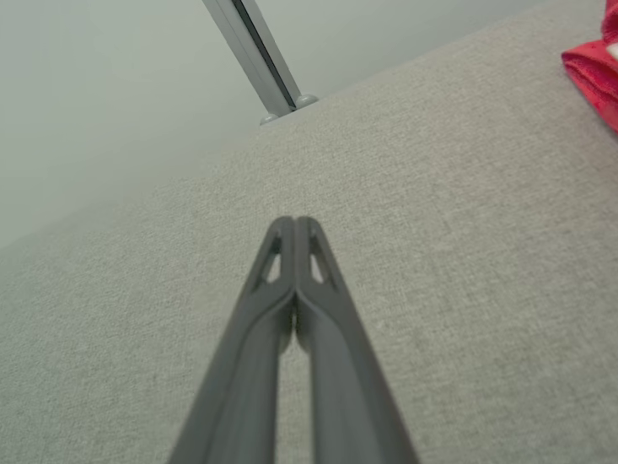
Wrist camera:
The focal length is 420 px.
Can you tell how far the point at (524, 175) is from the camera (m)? 0.209 m
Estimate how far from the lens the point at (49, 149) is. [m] 0.723 m
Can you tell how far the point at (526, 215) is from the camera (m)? 0.192 m
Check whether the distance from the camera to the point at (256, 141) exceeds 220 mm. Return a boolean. True
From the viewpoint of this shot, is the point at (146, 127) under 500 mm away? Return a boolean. False
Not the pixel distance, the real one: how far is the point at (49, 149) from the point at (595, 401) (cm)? 83.7 cm
